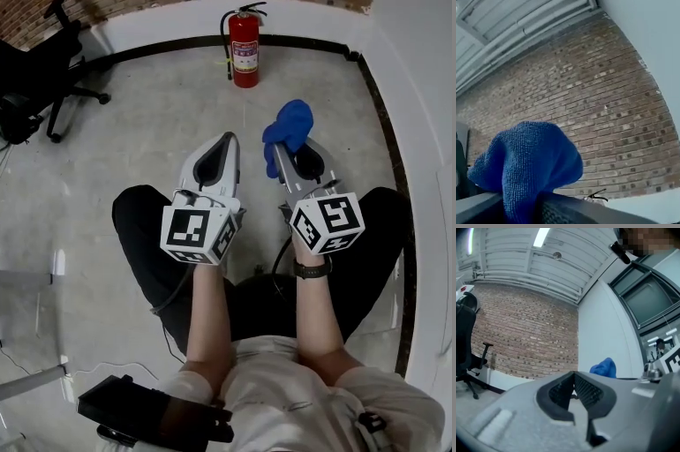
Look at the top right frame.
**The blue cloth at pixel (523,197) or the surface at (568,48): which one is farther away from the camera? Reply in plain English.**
Between the blue cloth at pixel (523,197) and the surface at (568,48), the object deeper in the scene is the surface at (568,48).

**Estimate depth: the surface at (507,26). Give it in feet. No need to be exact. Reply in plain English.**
The depth of the surface at (507,26) is 6 ft.

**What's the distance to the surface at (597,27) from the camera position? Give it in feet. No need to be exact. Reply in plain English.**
Relative to the camera, the surface at (597,27) sits at a depth of 5 ft.

